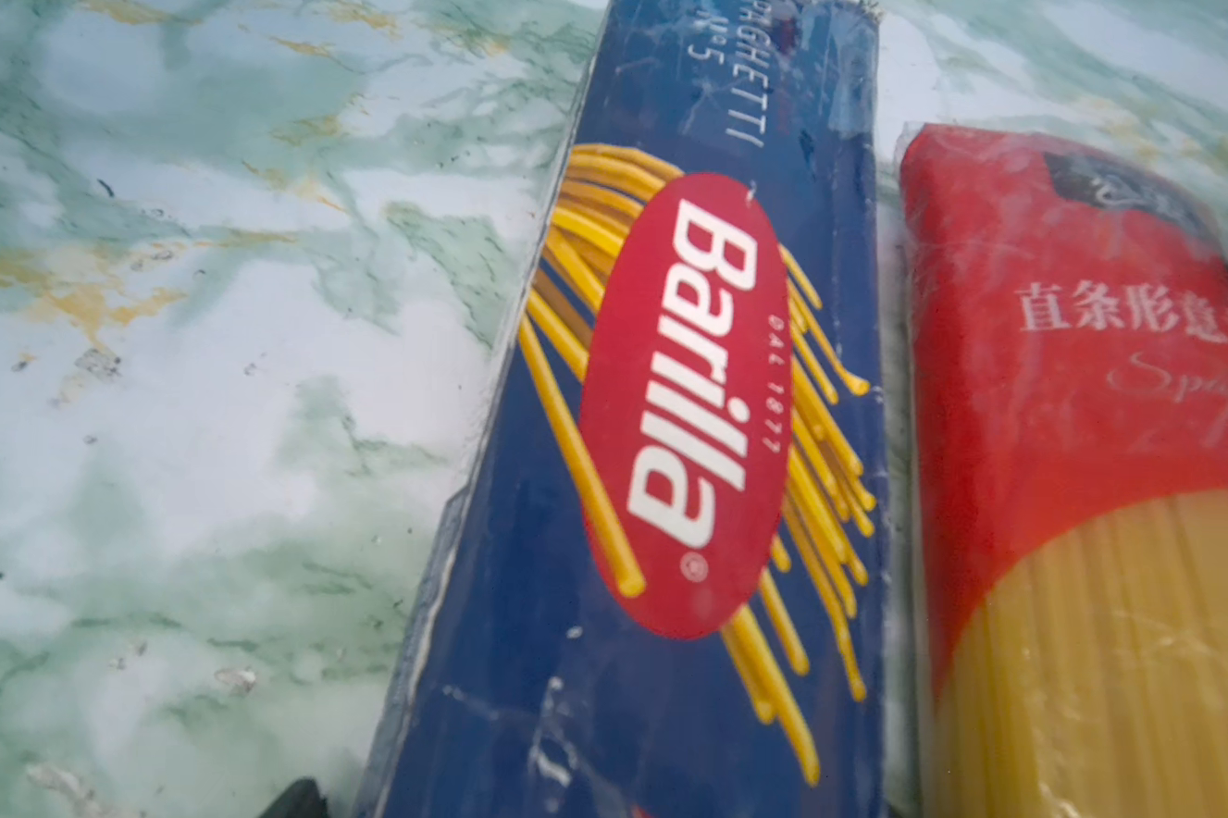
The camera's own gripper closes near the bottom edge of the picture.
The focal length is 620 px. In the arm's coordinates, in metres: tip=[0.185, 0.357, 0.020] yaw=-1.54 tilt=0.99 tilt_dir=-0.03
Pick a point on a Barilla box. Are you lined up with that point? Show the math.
Barilla box: at (690, 399)
Where the gripper would land if lowered vertically: (564, 810)
Offset right in the picture: about 0.017 m
Offset up in the picture: about 0.050 m
Picture right, in the arm's axes = (cos(yaw), sin(yaw)) = (cos(-1.54), sin(-1.54)) = (0.031, -1.000)
Picture up, in the arm's axes = (-sin(yaw), cos(yaw)) = (1.000, 0.031)
Move = offset right * picture right + offset up * picture up = 0.017 * (0.031, -1.000) + 0.050 * (1.000, 0.031) = (0.051, -0.015) m
Goal = tip + move = (0.185, 0.357) + (0.051, -0.015) = (0.236, 0.342) m
Distance to move = sqrt(0.051^2 + (-0.015)^2) = 0.053 m
Lined up (within 0.02 m)? 0.053 >= 0.02, so no
